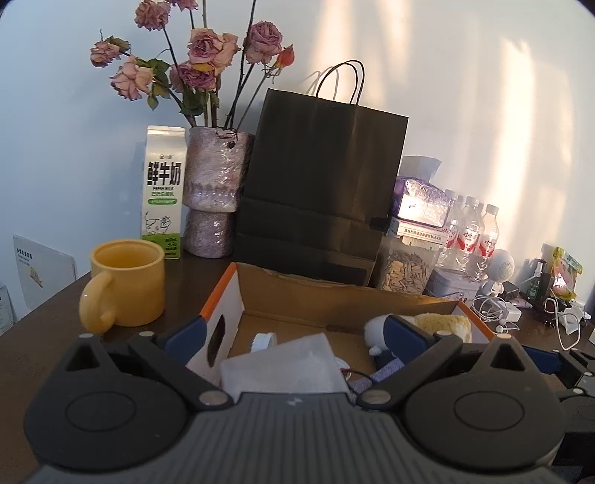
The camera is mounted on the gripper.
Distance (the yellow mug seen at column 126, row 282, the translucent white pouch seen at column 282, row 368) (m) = 0.192
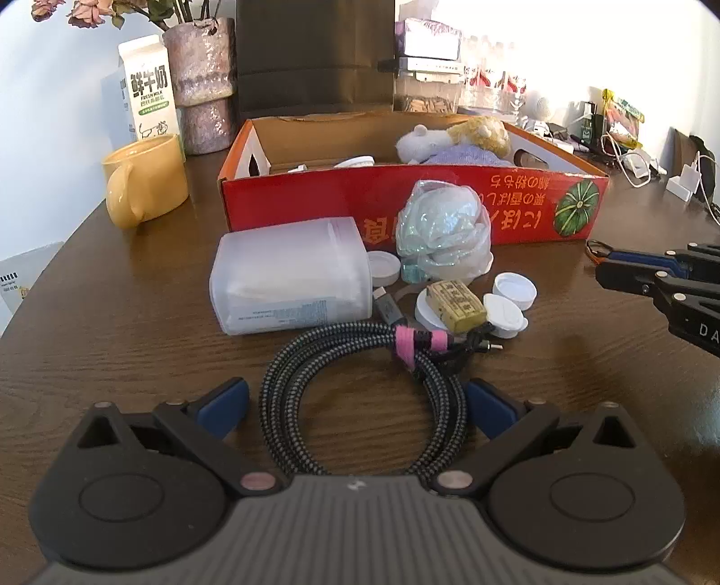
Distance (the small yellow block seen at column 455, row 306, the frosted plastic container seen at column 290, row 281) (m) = 0.085
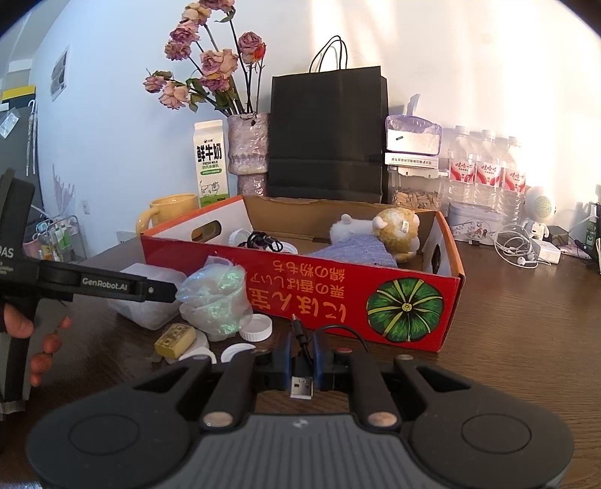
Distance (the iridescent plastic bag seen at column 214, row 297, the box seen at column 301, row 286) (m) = 0.069
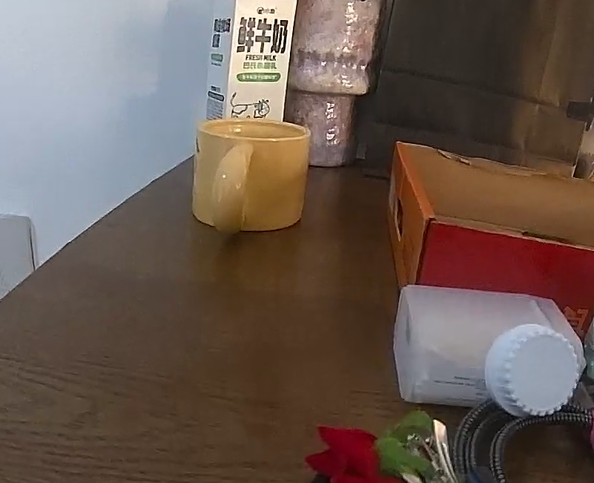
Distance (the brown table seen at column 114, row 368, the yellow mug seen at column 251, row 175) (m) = 0.201
